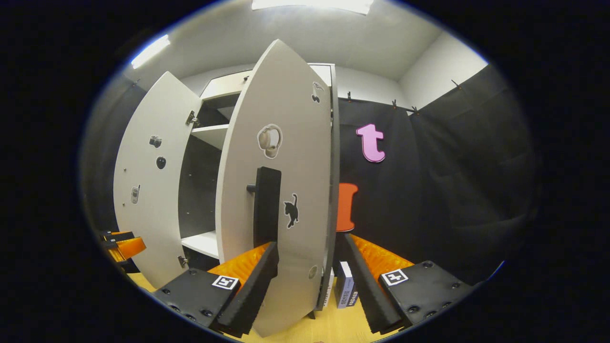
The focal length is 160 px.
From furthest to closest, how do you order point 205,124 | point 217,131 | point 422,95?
point 422,95 → point 205,124 → point 217,131

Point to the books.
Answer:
(346,290)

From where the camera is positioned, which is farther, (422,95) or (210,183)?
(422,95)

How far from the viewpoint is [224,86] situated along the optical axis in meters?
0.434

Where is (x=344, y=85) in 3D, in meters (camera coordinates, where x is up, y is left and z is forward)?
(1.065, -0.401, 1.312)

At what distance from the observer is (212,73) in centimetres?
109.7

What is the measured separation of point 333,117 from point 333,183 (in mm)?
206

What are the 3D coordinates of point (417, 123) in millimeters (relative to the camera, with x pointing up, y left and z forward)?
(399, -754, 778)

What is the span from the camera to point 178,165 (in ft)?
1.320

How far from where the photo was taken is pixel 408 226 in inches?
26.79

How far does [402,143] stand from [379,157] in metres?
0.217

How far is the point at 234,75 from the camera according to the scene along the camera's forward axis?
1.457 feet

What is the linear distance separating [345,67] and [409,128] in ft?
4.505

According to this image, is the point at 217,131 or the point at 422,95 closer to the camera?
the point at 217,131

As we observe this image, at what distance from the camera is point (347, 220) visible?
70.9 cm

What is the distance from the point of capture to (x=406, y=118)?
81.3cm

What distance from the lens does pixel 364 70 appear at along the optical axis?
1.405 meters

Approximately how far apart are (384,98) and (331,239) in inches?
64.48
